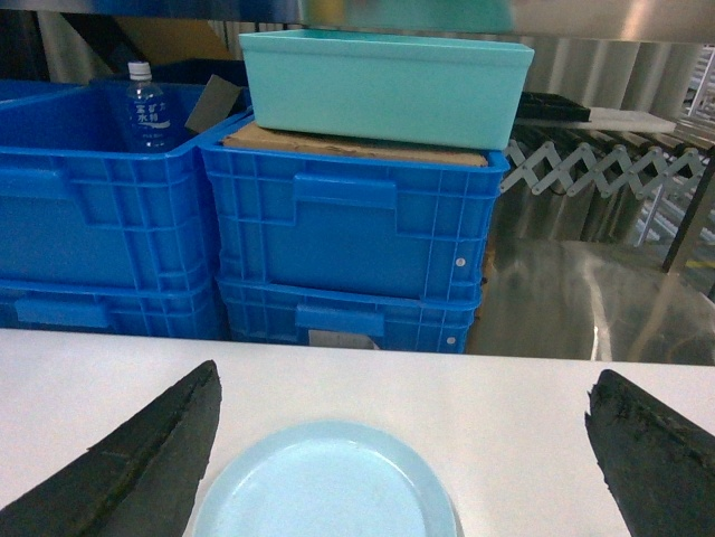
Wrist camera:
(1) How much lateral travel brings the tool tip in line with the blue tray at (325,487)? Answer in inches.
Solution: I'd say 1.7 in to the left.
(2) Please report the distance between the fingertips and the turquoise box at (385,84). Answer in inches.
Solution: 17.4 in away.
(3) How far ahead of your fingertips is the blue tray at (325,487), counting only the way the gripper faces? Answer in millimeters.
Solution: Estimated 149 mm.
